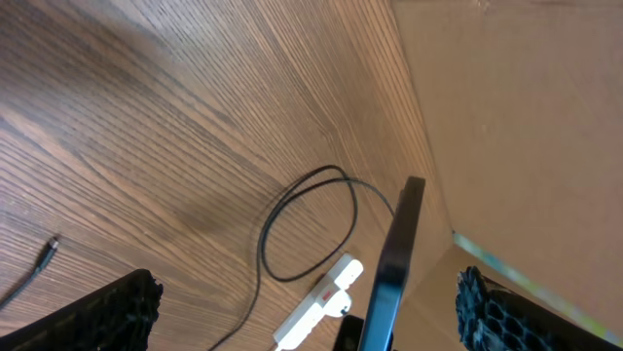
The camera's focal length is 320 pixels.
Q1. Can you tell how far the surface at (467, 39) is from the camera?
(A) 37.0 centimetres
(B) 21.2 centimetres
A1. (A)

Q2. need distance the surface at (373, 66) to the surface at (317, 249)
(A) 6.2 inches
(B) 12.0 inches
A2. (B)

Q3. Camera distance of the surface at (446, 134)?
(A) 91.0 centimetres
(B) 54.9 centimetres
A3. (B)

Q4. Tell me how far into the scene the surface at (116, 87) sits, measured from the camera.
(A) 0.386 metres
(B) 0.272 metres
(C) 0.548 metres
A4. (B)

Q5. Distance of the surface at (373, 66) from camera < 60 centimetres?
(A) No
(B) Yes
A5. (B)

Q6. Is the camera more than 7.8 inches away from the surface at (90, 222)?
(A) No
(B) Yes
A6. (B)

